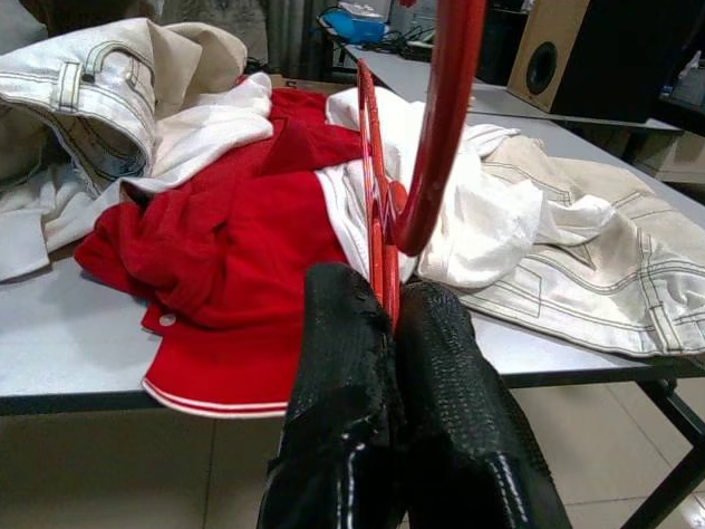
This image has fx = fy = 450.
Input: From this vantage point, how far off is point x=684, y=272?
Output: 14.5 in
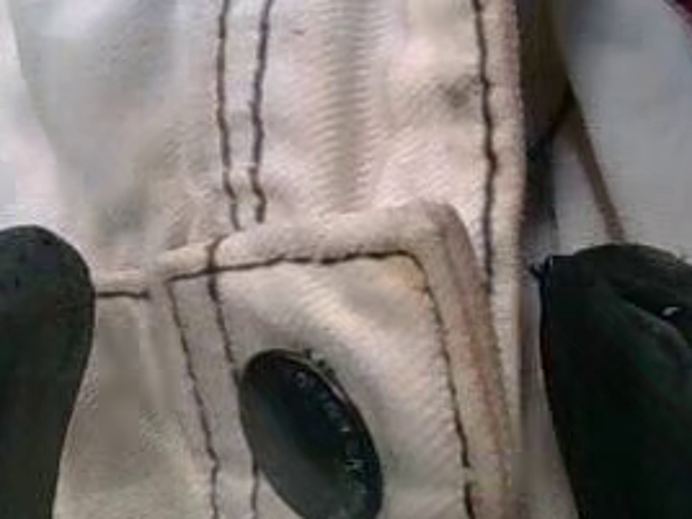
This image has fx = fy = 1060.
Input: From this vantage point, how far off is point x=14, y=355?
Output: 3.1 in
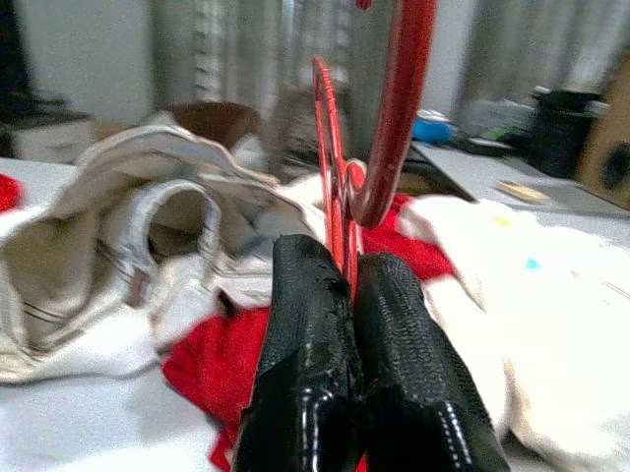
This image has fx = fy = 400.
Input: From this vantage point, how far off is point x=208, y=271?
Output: 14.9 in
